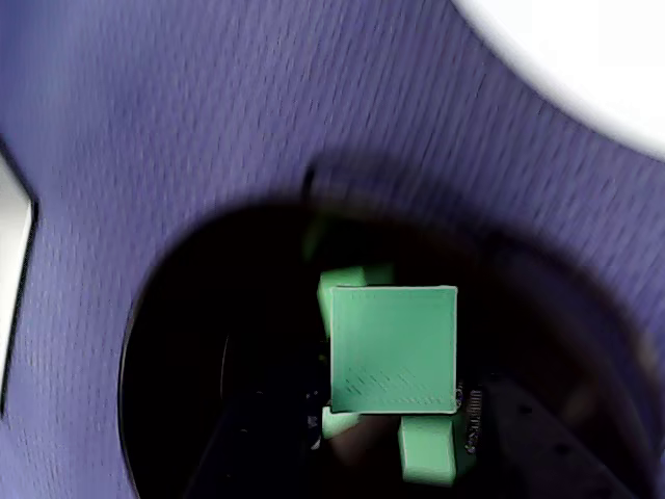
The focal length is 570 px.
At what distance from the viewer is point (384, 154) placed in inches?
8.72

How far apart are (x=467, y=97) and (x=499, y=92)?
13mm

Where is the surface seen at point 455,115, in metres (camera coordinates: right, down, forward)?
(0.031, -0.049, 0.208)

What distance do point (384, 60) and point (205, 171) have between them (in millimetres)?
99

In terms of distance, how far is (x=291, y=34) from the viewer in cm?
23.1

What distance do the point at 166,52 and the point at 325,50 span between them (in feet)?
0.307

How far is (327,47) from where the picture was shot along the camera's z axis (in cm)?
22.5

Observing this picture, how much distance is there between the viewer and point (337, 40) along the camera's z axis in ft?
0.733

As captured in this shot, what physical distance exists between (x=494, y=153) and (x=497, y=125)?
1.1 centimetres

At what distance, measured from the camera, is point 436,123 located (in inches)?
8.33

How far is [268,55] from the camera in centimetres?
23.6

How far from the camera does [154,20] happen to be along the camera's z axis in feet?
0.856

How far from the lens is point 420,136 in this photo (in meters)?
0.215

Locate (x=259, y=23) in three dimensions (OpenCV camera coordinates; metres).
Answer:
(-0.052, -0.101, 0.236)

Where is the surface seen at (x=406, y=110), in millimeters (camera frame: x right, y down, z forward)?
(13, -52, 215)

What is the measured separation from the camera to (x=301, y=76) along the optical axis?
0.759ft
